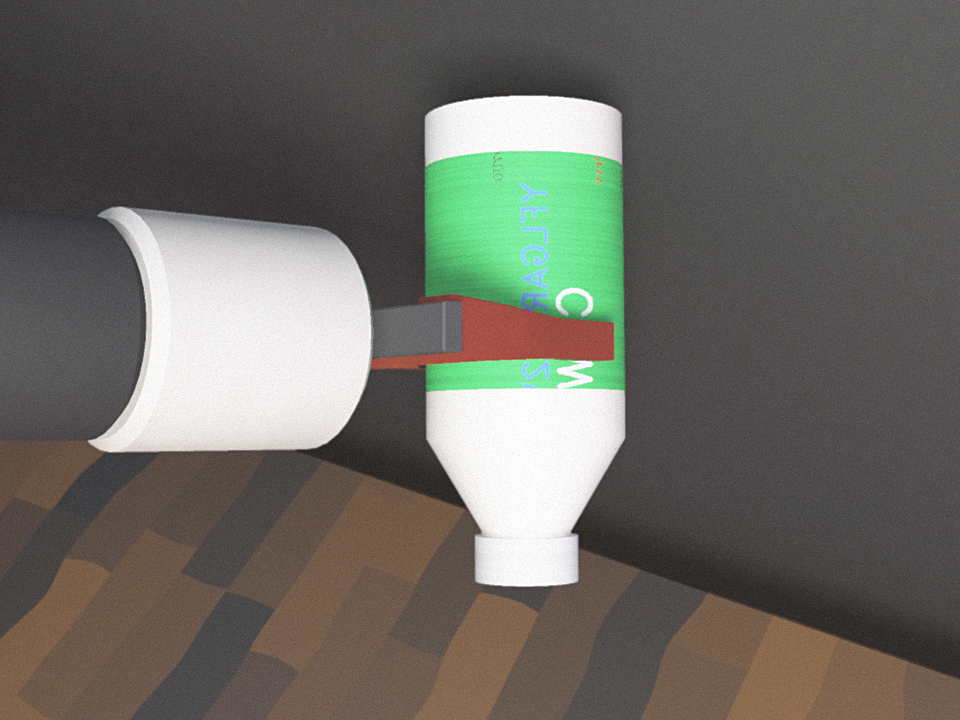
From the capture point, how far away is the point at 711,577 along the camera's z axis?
2.242ft

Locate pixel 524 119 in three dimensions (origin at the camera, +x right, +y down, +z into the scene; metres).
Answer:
(0.012, -0.066, 0.399)

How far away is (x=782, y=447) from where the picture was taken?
56.9 cm

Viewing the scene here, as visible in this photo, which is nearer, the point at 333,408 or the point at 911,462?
the point at 333,408

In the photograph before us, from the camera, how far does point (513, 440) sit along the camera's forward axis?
396mm

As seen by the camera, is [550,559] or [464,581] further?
[464,581]

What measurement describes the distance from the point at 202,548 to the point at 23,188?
0.731 ft

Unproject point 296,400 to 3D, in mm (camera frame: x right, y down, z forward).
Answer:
(-44, 10, 345)

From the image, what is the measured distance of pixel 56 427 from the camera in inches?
12.50

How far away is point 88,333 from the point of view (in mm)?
309

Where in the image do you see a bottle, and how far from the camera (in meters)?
(544,254), 0.398 meters

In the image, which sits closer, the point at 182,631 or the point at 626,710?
the point at 626,710

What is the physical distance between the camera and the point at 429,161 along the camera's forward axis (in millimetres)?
418

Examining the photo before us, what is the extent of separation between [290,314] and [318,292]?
0.010 metres

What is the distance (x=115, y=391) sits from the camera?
31.7 centimetres

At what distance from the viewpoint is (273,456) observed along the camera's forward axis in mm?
684

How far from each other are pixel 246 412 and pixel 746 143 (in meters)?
0.194

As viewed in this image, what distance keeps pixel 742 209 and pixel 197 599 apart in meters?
0.309
